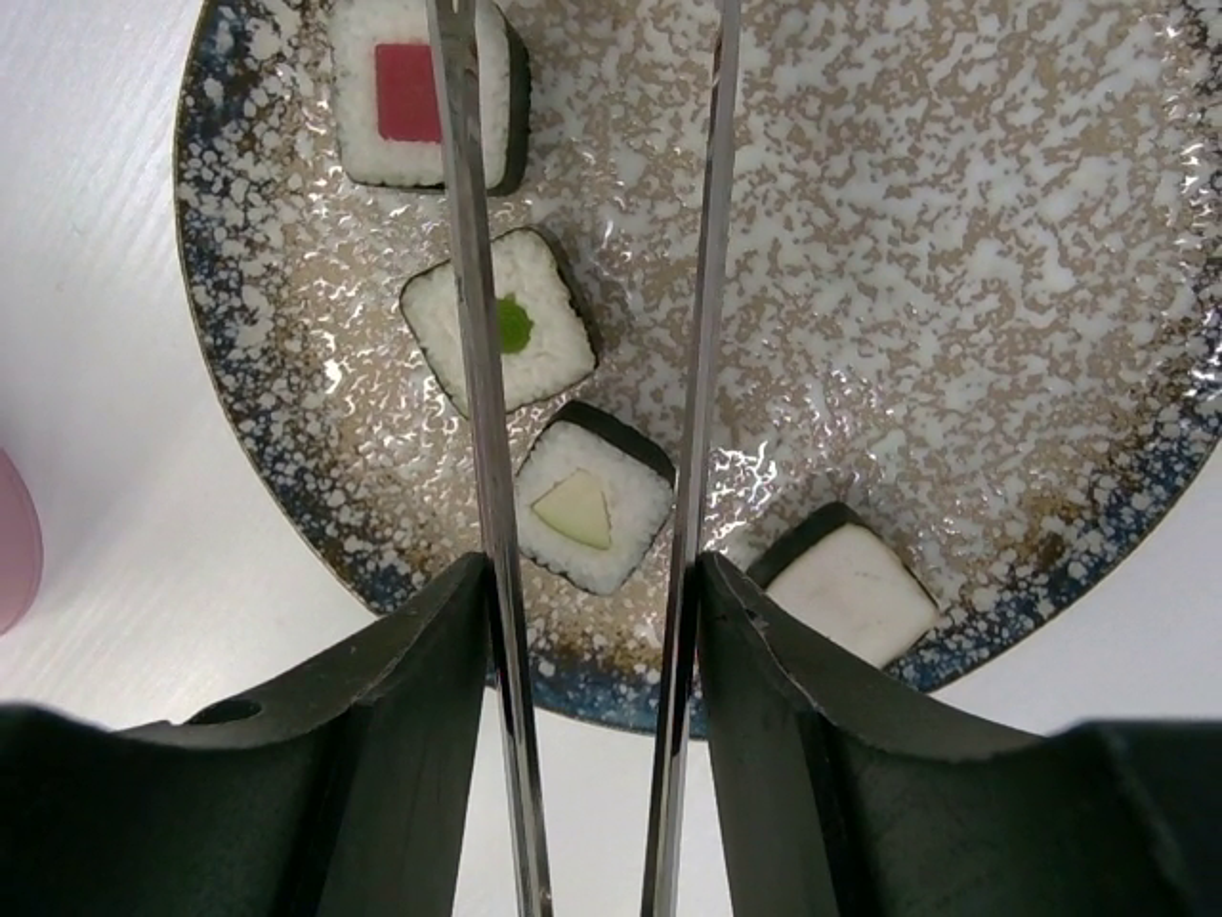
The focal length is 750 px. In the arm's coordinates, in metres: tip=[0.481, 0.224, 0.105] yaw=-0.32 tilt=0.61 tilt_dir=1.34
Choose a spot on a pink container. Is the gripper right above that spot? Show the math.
Pink container: at (20, 520)
Going straight down, the gripper lands at: (607, 491)
Gap right in the picture ≈ -0.198 m
Gap up in the picture ≈ -0.026 m
Picture right, in the arm's axes = (cos(yaw), sin(yaw)) = (cos(-0.32), sin(-0.32)) = (0.949, -0.315)
Picture up, in the arm's axes = (-sin(yaw), cos(yaw)) = (0.315, 0.949)
Move = gap right * picture right + gap up * picture up = -0.198 * (0.949, -0.315) + (-0.026) * (0.315, 0.949) = (-0.196, 0.038) m
Target = tip + move = (0.481, 0.224) + (-0.196, 0.038) = (0.285, 0.262) m
Length of the move = sqrt((-0.196)^2 + 0.038^2) = 0.200 m
Lined up (within 0.02 m)? 0.200 >= 0.02, so no
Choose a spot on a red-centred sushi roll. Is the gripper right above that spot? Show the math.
Red-centred sushi roll: at (384, 104)
Going straight down, the gripper lands at: (607, 491)
Gap right in the picture ≈ -0.052 m
Gap up in the picture ≈ 0.094 m
Picture right, in the arm's axes = (cos(yaw), sin(yaw)) = (cos(-0.32), sin(-0.32)) = (0.949, -0.315)
Picture up, in the arm's axes = (-sin(yaw), cos(yaw)) = (0.315, 0.949)
Move = gap right * picture right + gap up * picture up = -0.052 * (0.949, -0.315) + 0.094 * (0.315, 0.949) = (-0.020, 0.106) m
Target = tip + move = (0.481, 0.224) + (-0.020, 0.106) = (0.461, 0.330) m
Length of the move = sqrt((-0.020)^2 + 0.106^2) = 0.108 m
Lined up (within 0.02 m)? 0.108 >= 0.02, so no
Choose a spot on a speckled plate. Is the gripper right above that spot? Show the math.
Speckled plate: at (974, 348)
Going straight down, the gripper lands at: (607, 491)
Gap right in the picture ≈ 0.097 m
Gap up in the picture ≈ 0.037 m
Picture right, in the arm's axes = (cos(yaw), sin(yaw)) = (cos(-0.32), sin(-0.32)) = (0.949, -0.315)
Picture up, in the arm's axes = (-sin(yaw), cos(yaw)) = (0.315, 0.949)
Move = gap right * picture right + gap up * picture up = 0.097 * (0.949, -0.315) + 0.037 * (0.315, 0.949) = (0.104, 0.005) m
Target = tip + move = (0.481, 0.224) + (0.104, 0.005) = (0.585, 0.229) m
Length of the move = sqrt(0.104^2 + 0.005^2) = 0.104 m
Lined up (within 0.02 m)? 0.104 >= 0.02, so no
